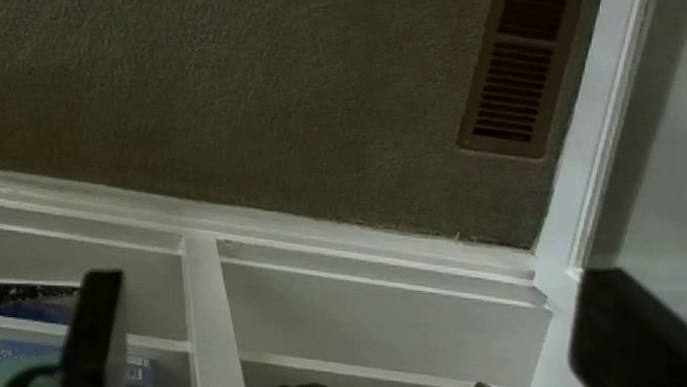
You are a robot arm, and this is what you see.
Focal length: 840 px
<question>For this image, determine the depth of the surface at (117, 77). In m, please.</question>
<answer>1.2</answer>
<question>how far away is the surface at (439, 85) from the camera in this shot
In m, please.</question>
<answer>1.3</answer>
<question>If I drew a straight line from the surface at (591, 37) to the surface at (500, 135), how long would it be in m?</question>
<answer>0.2</answer>
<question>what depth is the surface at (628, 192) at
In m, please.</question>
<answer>1.2</answer>
